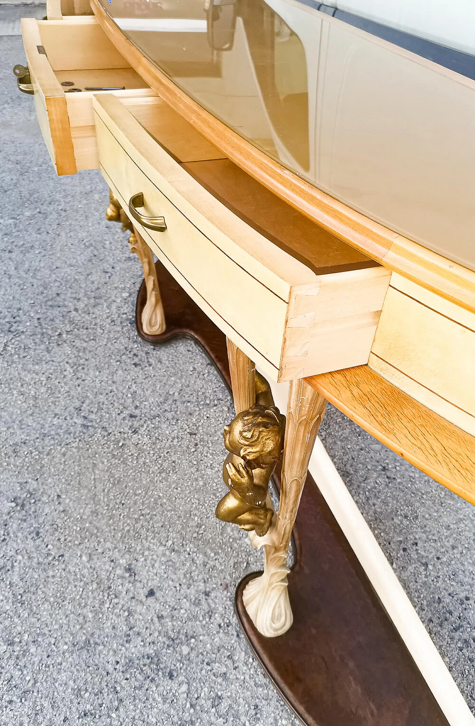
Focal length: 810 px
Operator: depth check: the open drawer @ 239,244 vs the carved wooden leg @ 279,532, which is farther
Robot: the carved wooden leg
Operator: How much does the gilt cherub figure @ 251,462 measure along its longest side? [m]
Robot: about 0.24 m
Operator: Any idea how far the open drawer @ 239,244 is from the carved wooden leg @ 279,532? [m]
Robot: about 0.67 m
